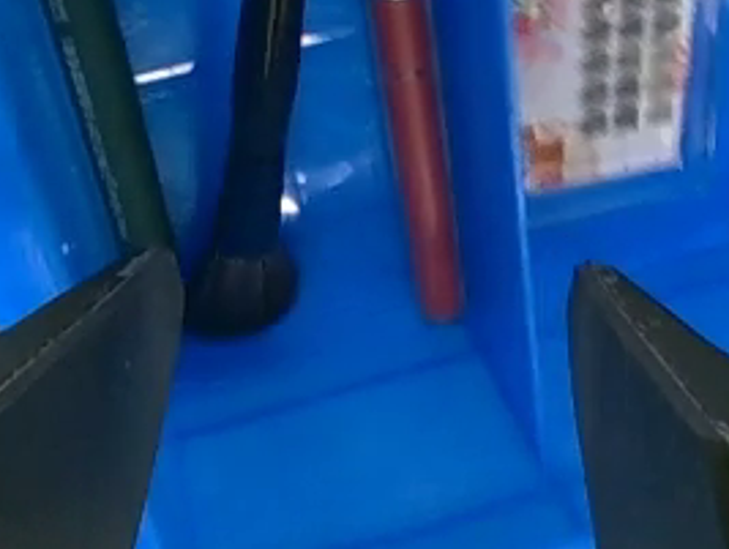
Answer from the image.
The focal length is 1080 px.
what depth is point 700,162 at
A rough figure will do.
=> Approx. 11 in
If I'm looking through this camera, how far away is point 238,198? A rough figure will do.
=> Approx. 10 in
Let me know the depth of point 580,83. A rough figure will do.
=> Approx. 10 in
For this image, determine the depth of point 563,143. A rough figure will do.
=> Approx. 10 in
